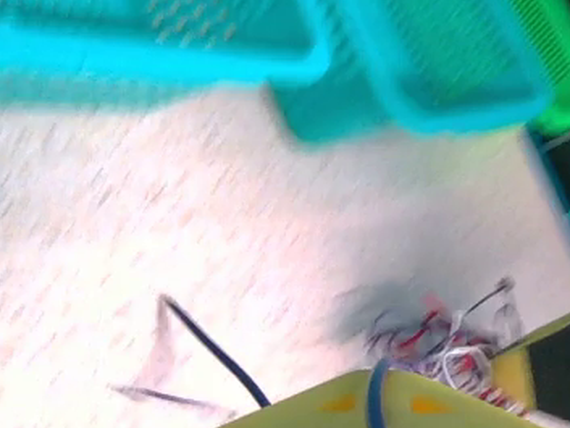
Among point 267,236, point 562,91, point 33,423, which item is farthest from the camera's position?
point 562,91

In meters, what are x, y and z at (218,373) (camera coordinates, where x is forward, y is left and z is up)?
(0.327, 0.032, -0.079)

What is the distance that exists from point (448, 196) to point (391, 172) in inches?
3.08

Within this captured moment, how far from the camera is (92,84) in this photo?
0.284m

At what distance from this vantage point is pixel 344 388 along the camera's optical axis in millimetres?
85

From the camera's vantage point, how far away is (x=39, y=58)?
202mm

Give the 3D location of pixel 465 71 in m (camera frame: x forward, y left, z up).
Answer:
(0.547, -0.164, 0.129)

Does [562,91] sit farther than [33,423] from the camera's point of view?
Yes

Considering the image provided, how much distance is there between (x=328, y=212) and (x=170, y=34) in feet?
0.512

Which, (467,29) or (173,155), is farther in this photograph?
(467,29)

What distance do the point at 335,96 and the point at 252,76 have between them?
12.2cm

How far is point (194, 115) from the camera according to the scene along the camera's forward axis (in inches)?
15.14

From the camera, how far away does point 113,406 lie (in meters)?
0.287

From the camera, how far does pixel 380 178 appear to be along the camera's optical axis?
0.493m

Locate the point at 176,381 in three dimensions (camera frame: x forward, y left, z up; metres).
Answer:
(0.310, 0.049, -0.078)

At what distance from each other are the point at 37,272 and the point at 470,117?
0.265 meters

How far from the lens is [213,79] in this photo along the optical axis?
0.254 metres

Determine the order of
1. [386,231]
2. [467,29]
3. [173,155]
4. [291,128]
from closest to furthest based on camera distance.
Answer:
1. [173,155]
2. [291,128]
3. [386,231]
4. [467,29]

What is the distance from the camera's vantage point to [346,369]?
1.267ft

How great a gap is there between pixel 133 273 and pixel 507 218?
0.425 metres

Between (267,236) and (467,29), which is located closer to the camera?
(267,236)

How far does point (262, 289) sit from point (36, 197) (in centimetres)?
12.9

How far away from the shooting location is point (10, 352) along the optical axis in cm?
26.8
